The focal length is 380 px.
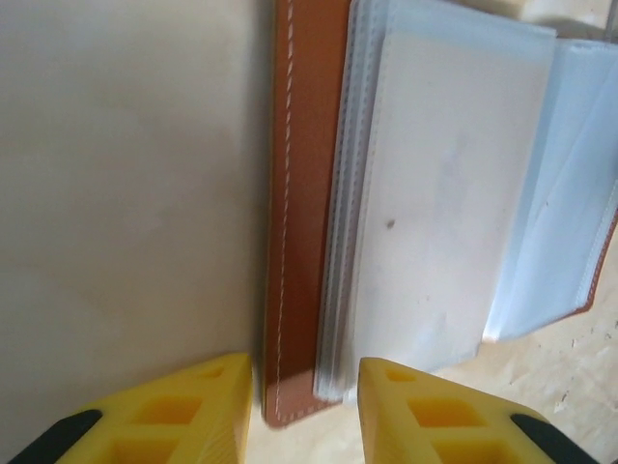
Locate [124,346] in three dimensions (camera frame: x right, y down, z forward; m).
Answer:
(-0.037, 0.023, 0.079)

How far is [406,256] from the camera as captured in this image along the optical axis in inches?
3.79

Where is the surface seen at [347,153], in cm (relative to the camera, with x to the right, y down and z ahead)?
(1.0, -1.8, 8.2)

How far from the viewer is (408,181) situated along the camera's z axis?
0.09 m

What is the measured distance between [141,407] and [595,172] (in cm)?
15.3

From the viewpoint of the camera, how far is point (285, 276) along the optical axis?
87 mm

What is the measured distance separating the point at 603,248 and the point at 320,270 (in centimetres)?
13.4

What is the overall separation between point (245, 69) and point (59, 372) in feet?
0.23

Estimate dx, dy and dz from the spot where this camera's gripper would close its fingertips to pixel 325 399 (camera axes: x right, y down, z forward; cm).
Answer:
(0.5, 1.0, 0.8)

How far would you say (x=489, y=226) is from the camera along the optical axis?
11.0 centimetres

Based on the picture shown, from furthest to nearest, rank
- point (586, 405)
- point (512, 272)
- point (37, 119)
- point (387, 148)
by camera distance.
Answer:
point (586, 405)
point (512, 272)
point (387, 148)
point (37, 119)

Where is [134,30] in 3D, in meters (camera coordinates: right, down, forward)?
(-0.028, -0.034, 0.063)

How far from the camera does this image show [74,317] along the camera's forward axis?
7.2cm

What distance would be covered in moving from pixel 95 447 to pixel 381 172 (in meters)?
0.07

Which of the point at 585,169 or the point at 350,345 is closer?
the point at 350,345

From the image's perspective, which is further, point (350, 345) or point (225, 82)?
point (350, 345)

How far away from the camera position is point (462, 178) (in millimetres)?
99

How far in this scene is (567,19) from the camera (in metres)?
0.12

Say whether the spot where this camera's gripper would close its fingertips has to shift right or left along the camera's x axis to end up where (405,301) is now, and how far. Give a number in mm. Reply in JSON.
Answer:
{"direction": "right", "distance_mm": 26}

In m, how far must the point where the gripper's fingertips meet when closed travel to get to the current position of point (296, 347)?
0.007

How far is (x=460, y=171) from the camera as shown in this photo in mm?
98

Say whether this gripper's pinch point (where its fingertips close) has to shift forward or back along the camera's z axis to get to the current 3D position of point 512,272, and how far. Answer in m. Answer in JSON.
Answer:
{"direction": "forward", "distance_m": 0.030}

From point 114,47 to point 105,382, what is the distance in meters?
0.07

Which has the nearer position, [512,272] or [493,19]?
[493,19]

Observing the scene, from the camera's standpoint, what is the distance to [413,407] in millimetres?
69

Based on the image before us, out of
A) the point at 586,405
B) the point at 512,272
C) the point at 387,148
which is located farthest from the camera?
the point at 586,405
